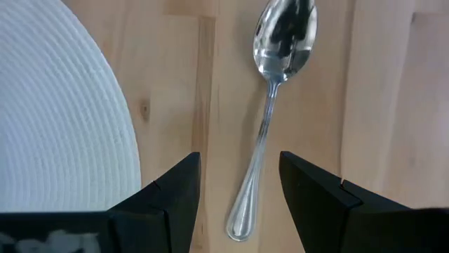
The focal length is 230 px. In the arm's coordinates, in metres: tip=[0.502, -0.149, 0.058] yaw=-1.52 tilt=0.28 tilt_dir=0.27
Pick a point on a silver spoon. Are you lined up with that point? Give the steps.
Silver spoon: at (268, 114)
Going straight down, the gripper lands at: (242, 145)
Error right in the image ≈ 0.017 m
Error up in the image ≈ 0.022 m
Image right, in the arm's axes = (cos(yaw), sin(yaw)) = (cos(-1.52), sin(-1.52)) = (0.051, -0.999)
Image up, in the arm's axes = (-sin(yaw), cos(yaw)) = (0.999, 0.051)
Move = error right × image right + error up × image up = 0.017 × (0.051, -0.999) + 0.022 × (0.999, 0.051) = (0.023, -0.016) m
New position = tip + move = (0.502, -0.149) + (0.023, -0.016) = (0.525, -0.165) m
Distance to move = √(0.023² + (-0.016)²) = 0.028 m
Lined up (within 0.02 m)? 0.028 ≥ 0.02, so no
